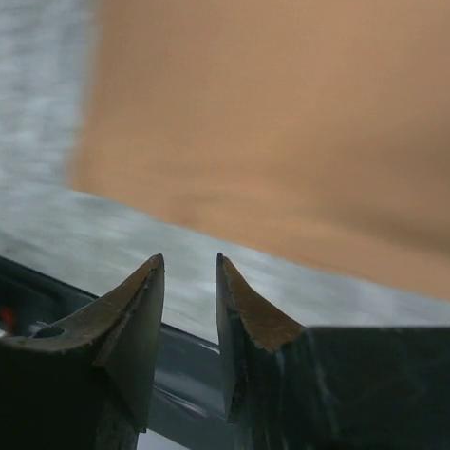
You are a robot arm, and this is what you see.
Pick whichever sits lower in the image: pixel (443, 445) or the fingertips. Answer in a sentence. In the image, pixel (443, 445) appears lower than the fingertips.
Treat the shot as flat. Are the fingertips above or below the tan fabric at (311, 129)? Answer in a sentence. The fingertips appear below the tan fabric at (311, 129) in the shot.
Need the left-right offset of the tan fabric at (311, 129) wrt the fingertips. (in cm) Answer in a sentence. My estimate is 6.6cm to the right.
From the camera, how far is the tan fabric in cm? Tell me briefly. Maybe 20.9cm.
